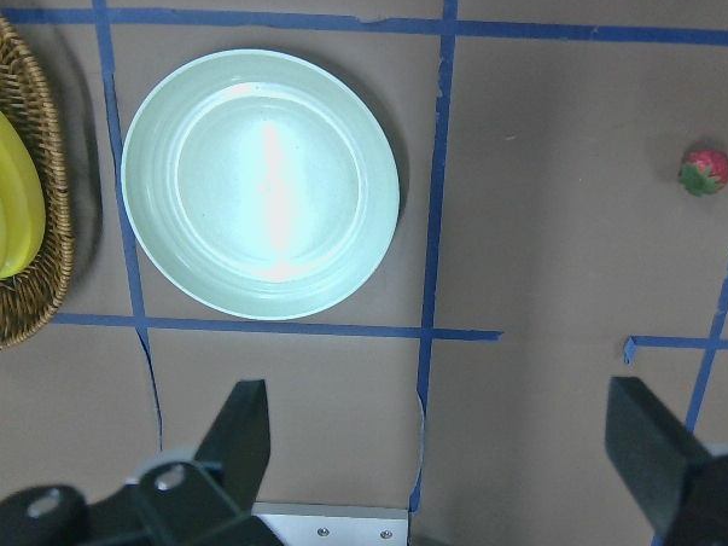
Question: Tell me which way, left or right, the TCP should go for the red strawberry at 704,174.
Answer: Right, I think.

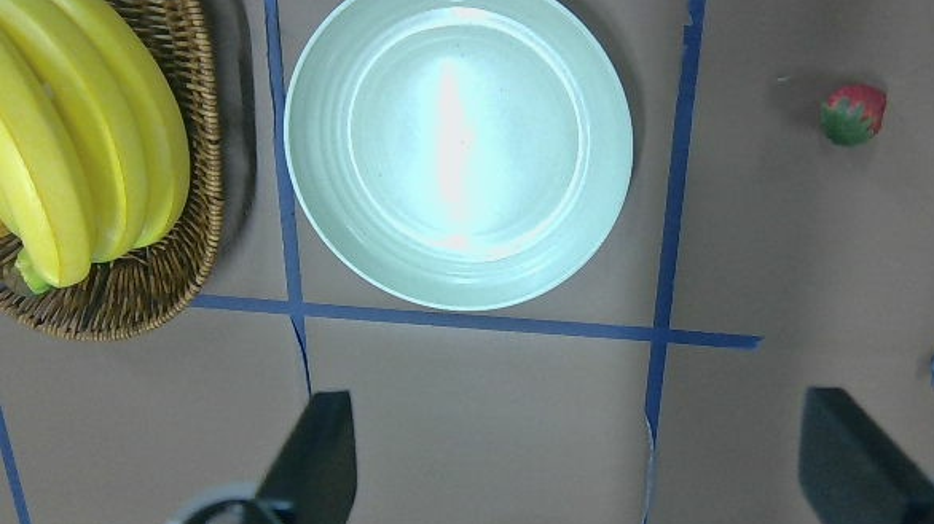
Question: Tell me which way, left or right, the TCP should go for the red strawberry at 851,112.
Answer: Right, I think.

